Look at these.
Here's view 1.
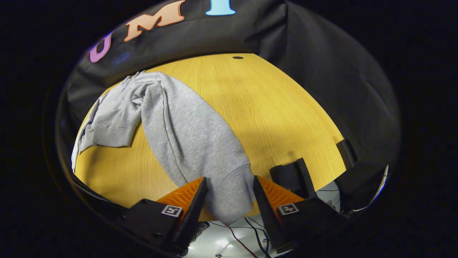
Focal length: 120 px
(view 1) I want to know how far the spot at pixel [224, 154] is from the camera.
16.4 centimeters.
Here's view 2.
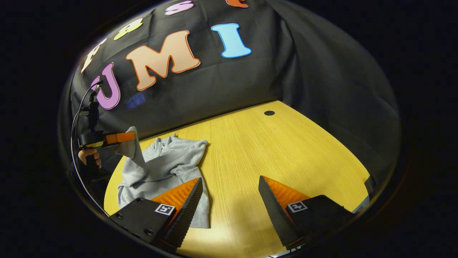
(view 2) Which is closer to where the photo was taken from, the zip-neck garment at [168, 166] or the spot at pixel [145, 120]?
The zip-neck garment at [168, 166].
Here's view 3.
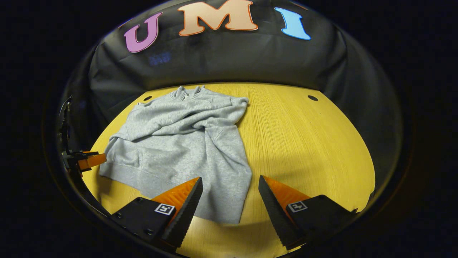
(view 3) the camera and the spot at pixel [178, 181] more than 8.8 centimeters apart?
Yes.
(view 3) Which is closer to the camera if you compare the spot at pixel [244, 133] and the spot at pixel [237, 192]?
The spot at pixel [237, 192].
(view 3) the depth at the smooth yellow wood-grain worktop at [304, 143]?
23.7 centimeters.
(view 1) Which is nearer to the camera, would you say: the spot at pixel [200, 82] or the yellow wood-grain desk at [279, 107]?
The yellow wood-grain desk at [279, 107].
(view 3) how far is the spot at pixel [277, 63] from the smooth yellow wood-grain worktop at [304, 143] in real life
45.9 centimeters.
